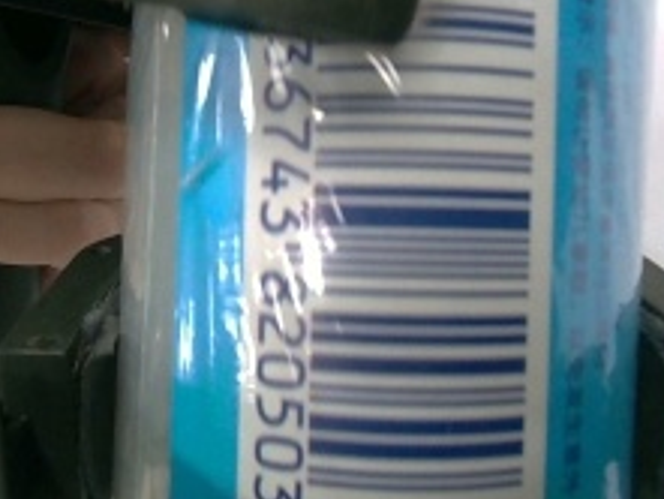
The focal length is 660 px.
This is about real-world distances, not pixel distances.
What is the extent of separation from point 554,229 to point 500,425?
0.056 ft

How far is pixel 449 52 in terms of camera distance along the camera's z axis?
0.051 m

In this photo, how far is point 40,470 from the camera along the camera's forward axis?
0.065 m

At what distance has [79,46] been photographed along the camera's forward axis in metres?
0.136

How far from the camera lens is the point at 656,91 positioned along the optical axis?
0.783 feet

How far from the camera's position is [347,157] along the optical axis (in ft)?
0.170

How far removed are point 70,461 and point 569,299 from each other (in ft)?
0.165

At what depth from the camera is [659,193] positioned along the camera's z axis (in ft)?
0.705

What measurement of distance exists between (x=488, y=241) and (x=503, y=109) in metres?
0.011

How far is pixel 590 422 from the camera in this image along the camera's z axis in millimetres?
61

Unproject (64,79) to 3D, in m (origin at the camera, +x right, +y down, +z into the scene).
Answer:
(-0.057, -0.036, 0.135)

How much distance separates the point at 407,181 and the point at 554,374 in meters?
0.022

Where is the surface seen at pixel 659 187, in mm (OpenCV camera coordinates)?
(105, -20, 216)

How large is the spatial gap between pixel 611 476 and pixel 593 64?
0.039 metres

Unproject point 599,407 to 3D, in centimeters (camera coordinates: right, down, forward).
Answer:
(2.5, 1.5, 6.2)

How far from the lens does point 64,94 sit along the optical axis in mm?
137

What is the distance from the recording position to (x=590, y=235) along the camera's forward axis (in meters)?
0.058

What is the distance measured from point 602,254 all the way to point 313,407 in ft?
0.096
